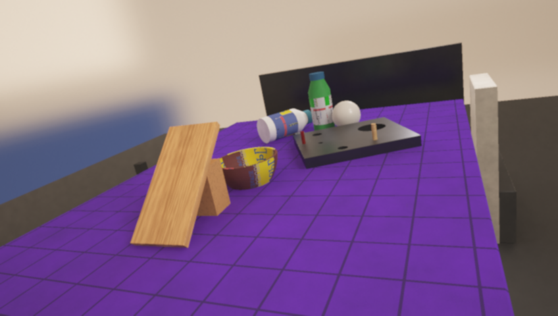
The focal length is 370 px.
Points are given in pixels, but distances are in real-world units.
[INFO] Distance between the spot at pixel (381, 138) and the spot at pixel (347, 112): 15 cm
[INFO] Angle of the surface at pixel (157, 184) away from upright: 49 deg
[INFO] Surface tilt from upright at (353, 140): 90 deg
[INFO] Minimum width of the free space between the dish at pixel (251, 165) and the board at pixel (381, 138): 4 cm
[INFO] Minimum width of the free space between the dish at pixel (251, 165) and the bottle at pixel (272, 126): 15 cm
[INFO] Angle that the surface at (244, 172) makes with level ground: 78 deg
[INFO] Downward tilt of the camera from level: 17 deg
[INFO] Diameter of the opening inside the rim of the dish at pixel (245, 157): 9 cm
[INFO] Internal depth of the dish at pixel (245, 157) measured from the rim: 4 cm
